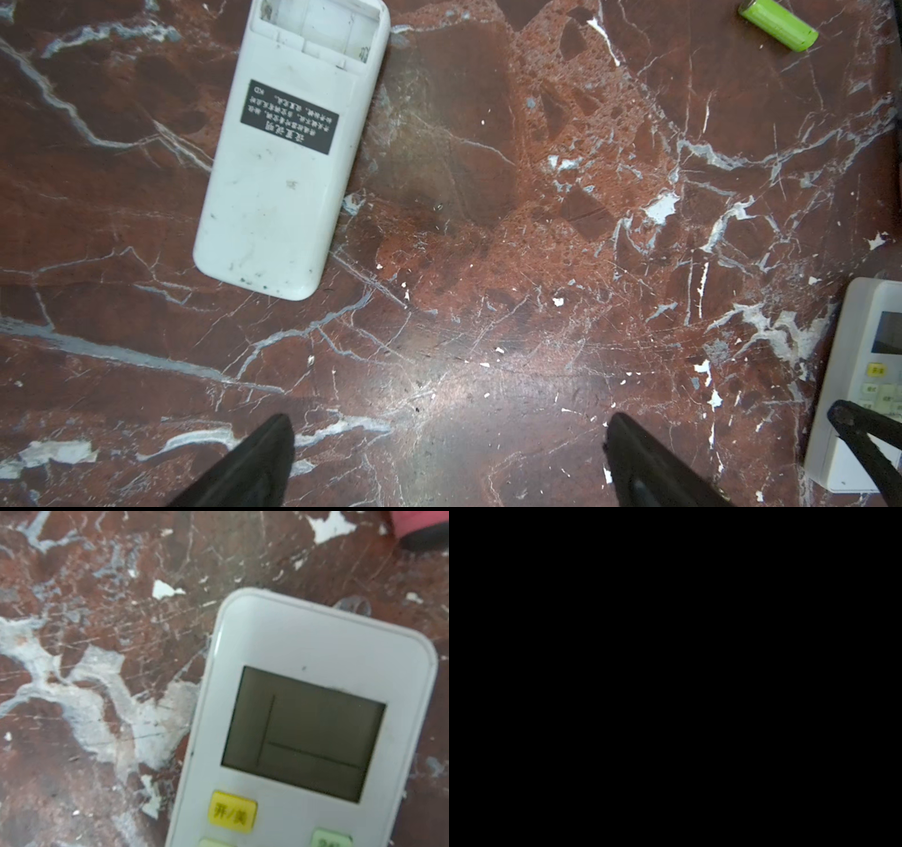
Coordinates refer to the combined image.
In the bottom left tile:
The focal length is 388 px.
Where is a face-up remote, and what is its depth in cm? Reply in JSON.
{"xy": [298, 780], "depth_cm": 9.6}
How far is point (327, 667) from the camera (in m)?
0.094
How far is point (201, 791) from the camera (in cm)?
9.8
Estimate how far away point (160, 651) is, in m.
0.113
